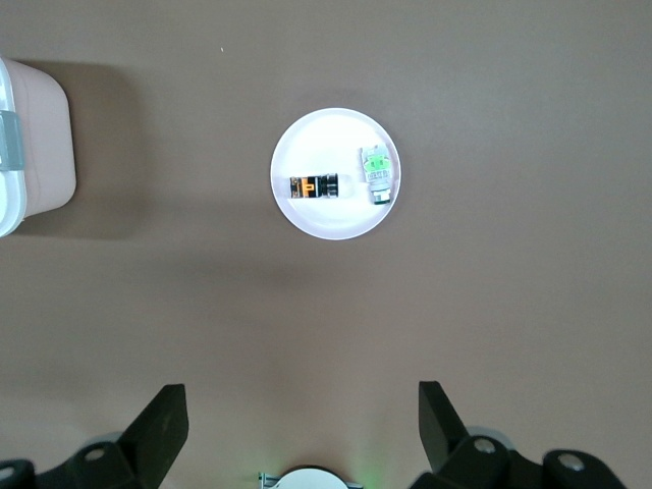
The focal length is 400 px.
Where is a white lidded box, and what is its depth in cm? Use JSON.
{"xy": [29, 143], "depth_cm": 47.7}
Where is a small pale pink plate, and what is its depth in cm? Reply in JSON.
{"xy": [328, 220], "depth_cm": 58.4}
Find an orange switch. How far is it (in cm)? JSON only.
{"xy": [314, 187], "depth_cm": 54.6}
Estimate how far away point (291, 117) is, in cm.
56.0
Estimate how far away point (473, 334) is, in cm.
61.8
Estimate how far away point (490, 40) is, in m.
0.52
